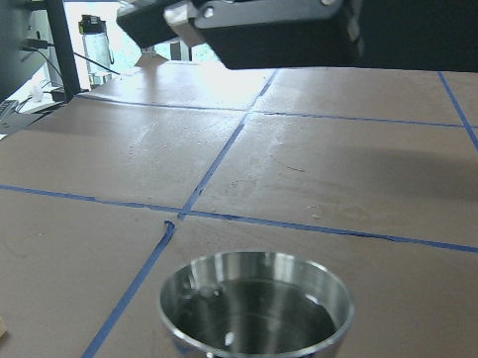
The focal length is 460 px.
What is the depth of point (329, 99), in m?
0.98
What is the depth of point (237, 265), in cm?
21.1
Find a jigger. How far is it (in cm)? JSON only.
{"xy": [258, 321], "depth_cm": 20.5}
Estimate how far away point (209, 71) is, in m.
1.21
